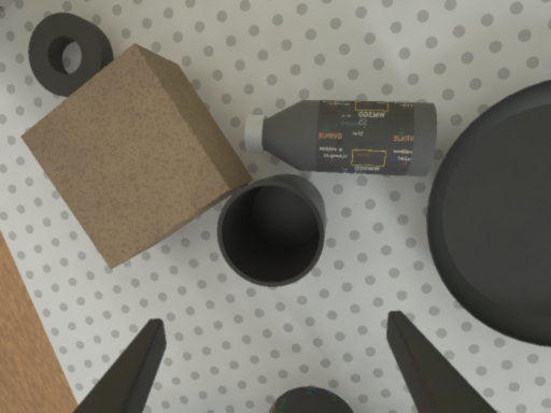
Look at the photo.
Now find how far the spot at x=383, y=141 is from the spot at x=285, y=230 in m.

0.119 m.

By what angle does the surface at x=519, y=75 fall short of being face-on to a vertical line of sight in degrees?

0°.

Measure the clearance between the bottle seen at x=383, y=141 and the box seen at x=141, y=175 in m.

0.015 m.

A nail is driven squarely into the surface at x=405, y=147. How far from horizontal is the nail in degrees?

77°.

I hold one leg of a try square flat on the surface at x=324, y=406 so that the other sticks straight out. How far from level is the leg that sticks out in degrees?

4°.

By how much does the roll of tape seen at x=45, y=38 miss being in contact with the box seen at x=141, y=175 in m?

0.024 m.

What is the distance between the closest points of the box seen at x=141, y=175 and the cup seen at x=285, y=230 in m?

0.005 m.

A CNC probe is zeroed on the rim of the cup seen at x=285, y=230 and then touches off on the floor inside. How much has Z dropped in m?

0.087 m.

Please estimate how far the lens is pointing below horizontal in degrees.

77°.

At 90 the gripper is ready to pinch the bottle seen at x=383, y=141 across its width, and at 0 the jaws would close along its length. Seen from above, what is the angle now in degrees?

4°.

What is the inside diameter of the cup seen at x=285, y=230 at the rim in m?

0.066 m.

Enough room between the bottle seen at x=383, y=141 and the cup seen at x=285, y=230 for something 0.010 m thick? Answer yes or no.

No.

